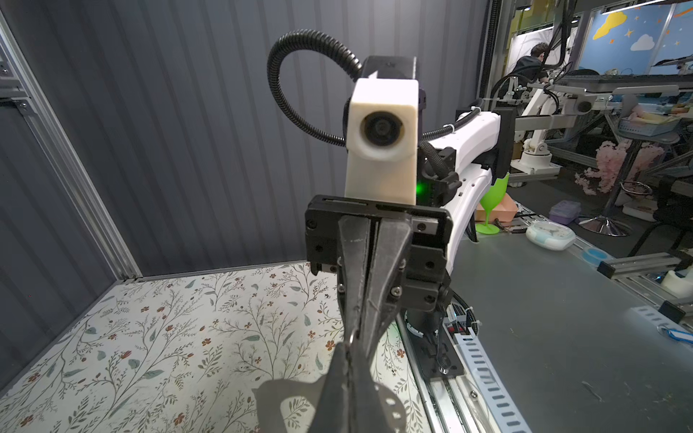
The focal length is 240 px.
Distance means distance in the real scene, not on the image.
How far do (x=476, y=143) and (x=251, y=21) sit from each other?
0.501 meters

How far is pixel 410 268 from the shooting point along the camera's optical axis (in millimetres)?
176

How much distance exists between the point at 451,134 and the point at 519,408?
0.387 meters

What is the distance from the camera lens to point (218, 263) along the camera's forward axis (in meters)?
0.749

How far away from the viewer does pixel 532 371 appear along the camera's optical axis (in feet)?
1.304

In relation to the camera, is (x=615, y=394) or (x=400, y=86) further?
(x=615, y=394)

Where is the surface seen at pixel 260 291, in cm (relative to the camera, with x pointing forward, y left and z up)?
(59.7, 21.3, -17.2)

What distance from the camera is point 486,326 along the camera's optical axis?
1.557 ft

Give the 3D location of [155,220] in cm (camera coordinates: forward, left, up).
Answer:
(67.2, 53.1, -0.9)

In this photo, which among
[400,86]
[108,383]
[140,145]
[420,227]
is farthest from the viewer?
[140,145]

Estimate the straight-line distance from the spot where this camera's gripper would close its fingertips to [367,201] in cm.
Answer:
10.3

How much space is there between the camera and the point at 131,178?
61.8 cm

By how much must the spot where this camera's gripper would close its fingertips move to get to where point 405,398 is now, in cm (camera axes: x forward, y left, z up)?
(28.3, -9.1, -21.3)

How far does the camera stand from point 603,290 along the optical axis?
1.738ft

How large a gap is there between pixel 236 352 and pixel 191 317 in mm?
158

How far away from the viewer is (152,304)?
581 millimetres

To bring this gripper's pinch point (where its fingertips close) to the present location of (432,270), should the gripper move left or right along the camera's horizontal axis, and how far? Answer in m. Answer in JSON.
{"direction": "right", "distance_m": 0.062}

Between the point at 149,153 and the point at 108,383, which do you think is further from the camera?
the point at 149,153

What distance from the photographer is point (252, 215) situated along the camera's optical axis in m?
0.688

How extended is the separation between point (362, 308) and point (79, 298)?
827mm

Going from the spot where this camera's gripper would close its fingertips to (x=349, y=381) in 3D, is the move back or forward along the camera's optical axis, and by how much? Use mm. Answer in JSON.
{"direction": "back", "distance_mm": 22}

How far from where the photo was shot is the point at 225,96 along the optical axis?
55.7 centimetres

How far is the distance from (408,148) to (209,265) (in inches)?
31.19

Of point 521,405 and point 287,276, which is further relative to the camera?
point 287,276

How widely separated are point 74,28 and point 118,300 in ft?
1.831

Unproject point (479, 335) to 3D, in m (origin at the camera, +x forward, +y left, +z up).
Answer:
(0.462, -0.252, -0.210)

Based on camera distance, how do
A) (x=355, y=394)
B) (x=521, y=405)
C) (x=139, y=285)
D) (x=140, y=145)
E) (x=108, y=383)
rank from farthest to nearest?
(x=139, y=285) → (x=140, y=145) → (x=108, y=383) → (x=521, y=405) → (x=355, y=394)
